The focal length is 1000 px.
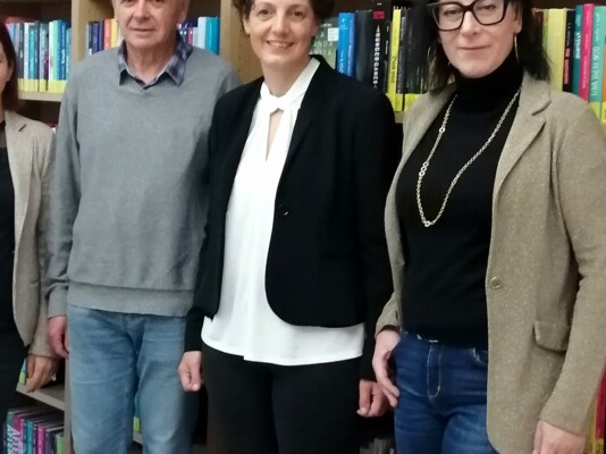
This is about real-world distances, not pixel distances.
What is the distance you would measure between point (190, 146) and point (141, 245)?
0.80 feet

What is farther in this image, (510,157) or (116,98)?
(116,98)

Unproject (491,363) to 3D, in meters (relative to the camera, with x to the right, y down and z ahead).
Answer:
(0.31, 0.23, 1.69)

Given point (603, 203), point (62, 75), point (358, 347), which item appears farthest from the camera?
point (62, 75)

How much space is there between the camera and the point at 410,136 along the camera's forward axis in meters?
1.87

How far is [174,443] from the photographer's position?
2277mm

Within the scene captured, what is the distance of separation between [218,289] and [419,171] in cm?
51

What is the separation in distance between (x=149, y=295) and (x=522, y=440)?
899 mm

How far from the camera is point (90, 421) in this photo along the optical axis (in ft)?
7.52

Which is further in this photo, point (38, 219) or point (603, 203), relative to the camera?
point (38, 219)

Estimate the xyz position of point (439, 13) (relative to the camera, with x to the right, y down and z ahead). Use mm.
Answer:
(239, -375, 1768)

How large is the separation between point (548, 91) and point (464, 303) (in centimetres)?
38

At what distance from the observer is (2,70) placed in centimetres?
226

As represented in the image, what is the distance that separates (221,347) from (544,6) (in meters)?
1.07

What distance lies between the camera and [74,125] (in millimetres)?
2300

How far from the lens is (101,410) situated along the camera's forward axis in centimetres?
228

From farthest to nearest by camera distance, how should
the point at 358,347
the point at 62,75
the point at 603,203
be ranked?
the point at 62,75, the point at 358,347, the point at 603,203

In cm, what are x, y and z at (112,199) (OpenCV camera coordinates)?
(-42, -6, 219)

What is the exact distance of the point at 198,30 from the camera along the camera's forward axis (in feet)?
8.74

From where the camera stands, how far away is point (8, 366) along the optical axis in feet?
7.51

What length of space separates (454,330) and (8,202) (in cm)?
108

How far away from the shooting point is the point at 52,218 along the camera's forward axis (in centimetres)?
230
